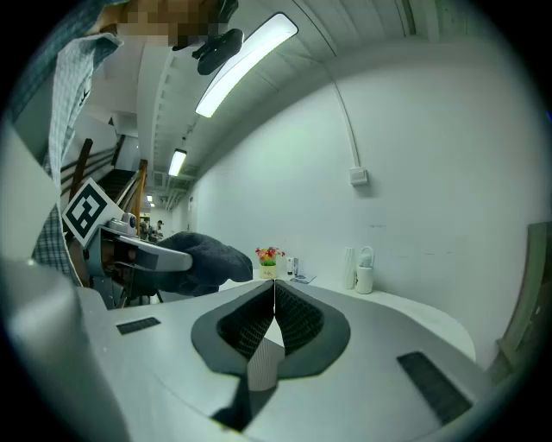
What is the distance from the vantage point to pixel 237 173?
1.527 metres

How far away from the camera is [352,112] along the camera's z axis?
0.620 m

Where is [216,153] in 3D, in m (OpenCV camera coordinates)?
(-1.128, -1.231, 2.196)

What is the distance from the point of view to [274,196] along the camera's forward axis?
1.058m

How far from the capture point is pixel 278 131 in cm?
107.8

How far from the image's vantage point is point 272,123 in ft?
3.722

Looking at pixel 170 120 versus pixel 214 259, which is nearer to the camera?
pixel 214 259

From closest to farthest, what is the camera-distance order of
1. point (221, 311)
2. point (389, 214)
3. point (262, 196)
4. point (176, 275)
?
point (221, 311) → point (176, 275) → point (389, 214) → point (262, 196)

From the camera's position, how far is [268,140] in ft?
3.801

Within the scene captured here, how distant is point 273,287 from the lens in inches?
4.01

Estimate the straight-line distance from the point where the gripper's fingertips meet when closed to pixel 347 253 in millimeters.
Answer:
604

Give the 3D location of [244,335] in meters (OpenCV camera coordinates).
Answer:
(-0.020, 0.076, 0.066)

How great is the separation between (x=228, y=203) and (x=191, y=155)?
6.433ft

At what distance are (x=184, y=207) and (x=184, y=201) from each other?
0.221 meters

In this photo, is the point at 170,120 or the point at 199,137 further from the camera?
the point at 199,137

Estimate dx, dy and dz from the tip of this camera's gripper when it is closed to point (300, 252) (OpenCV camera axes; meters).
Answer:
(0.175, 0.179, 0.752)

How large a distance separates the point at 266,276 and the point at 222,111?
211.1 centimetres

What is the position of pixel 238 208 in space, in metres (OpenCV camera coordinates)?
(-0.422, -0.111, 1.445)

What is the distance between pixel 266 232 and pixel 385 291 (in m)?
0.907

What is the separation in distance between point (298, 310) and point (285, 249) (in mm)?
890

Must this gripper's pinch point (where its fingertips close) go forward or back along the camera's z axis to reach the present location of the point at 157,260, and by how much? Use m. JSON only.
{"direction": "forward", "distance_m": 0.022}

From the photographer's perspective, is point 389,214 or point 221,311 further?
point 389,214

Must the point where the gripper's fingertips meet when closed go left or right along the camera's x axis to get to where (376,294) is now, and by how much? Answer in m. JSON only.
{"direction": "right", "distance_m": 0.464}

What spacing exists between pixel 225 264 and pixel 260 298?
0.366ft

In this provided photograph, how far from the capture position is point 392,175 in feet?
1.649

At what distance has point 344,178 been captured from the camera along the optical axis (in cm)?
67.9

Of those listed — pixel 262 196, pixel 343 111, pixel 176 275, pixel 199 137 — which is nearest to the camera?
pixel 176 275
